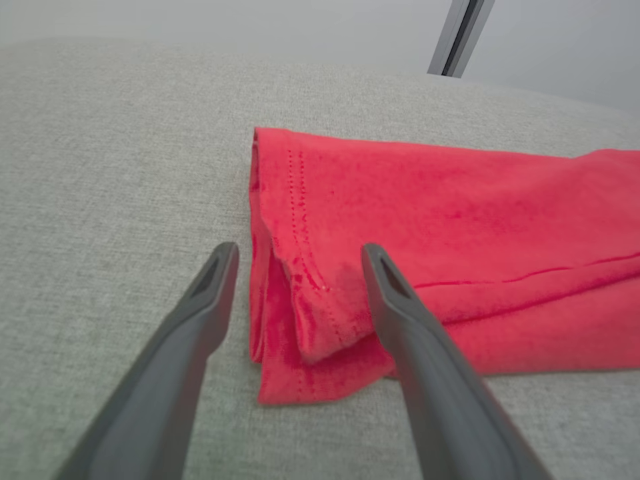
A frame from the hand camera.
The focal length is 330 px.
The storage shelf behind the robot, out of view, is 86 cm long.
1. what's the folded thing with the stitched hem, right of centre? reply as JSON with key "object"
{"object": "folded cloth or garment"}
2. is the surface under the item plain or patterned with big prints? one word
Plain
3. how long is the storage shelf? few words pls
86 cm long
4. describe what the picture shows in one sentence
Two dark gripper fingers reach toward a folded red piece of fabric with a stitched hem, lying on a grey textured surface.
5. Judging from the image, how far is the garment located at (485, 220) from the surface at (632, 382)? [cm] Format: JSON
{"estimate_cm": 8.5}
